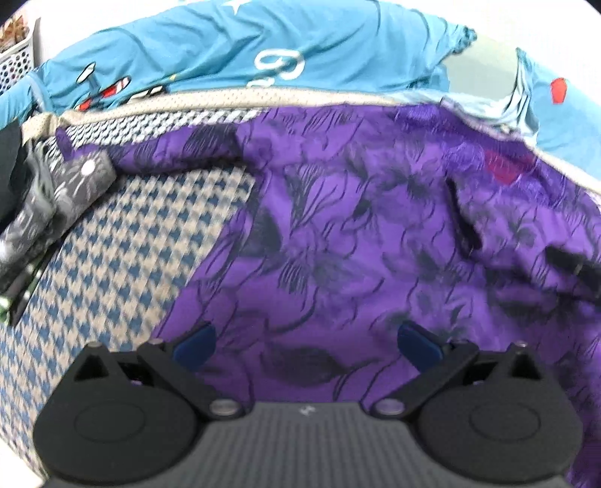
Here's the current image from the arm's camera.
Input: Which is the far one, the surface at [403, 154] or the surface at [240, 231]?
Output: Given the surface at [403, 154] and the surface at [240, 231], the farther one from the lens is the surface at [403, 154].
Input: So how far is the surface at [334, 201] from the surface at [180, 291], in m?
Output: The surface at [334, 201] and the surface at [180, 291] are 0.151 meters apart.
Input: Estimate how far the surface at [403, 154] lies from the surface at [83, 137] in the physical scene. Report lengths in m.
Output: The direct distance between the surface at [83, 137] and the surface at [403, 154] works out to 0.498 meters.
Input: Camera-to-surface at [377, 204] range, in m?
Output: From the look of it, the surface at [377, 204] is 0.243 meters from the camera.
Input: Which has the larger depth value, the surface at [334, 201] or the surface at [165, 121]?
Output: For the surface at [334, 201] versus the surface at [165, 121], the deeper object is the surface at [165, 121].
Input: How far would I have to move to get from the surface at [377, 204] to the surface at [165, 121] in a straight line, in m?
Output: The surface at [377, 204] and the surface at [165, 121] are 0.329 meters apart.
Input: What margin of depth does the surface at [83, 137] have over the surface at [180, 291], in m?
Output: The depth of the surface at [83, 137] minus the depth of the surface at [180, 291] comes out to 0.128 meters.
